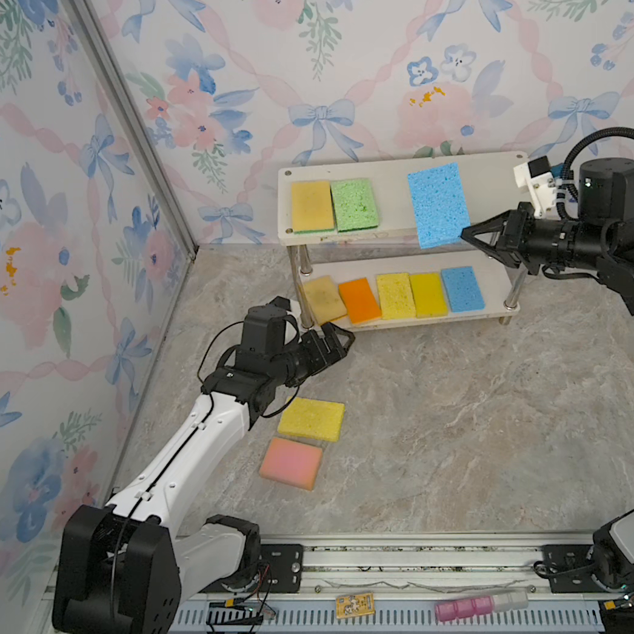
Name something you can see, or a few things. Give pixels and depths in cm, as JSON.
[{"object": "green sponge", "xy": [354, 200], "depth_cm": 79.5}, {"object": "pink sponge", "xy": [297, 465], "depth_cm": 85.4}, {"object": "bright yellow sponge", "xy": [427, 286], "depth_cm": 104.5}, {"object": "yellow green-backed sponge", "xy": [313, 205], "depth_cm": 79.2}, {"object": "yellow cellulose sponge", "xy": [396, 294], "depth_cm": 102.5}, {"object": "small circuit board", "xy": [358, 605], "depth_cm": 71.2}]
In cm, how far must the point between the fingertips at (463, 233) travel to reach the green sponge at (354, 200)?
23.9
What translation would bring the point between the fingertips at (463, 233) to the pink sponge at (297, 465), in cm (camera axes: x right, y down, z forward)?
-27.5, 40.9, 21.4
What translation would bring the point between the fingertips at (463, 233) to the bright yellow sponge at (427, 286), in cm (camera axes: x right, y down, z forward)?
-1.0, 7.0, 40.5
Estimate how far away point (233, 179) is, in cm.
110.3
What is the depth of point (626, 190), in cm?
45.7
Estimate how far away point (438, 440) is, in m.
0.90
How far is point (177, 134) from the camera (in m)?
1.01
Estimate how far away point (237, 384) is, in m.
0.59
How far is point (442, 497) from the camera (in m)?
0.83
